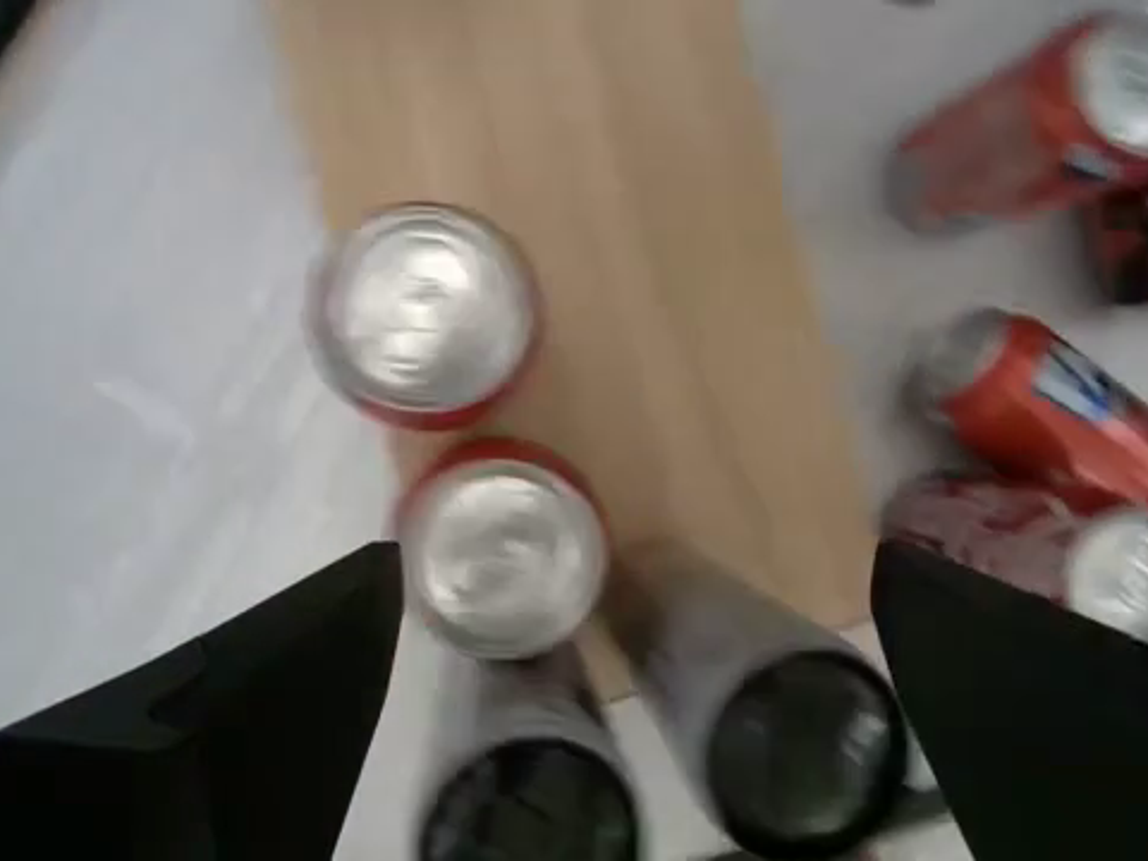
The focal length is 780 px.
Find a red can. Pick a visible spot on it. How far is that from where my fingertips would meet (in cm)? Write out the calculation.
Where the fingertips would meet: pixel (631, 573), depth ≈ 11.0 cm
Red can: pixel (426, 314), depth ≈ 20.3 cm
Ahead = object depth - fingertip depth = 20.3 - 11.0 = 9.3 cm
Right of the fingertips ≈ -4.5 cm
Down from the fingertips ≈ -5.1 cm
Straight-line distance = √(ahead² + right² + down²) = √(9.3² + (-4.5)² + (-5.1)²) = 11.5 cm
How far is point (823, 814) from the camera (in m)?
0.183
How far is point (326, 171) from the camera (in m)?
0.317
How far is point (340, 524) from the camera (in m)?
0.364
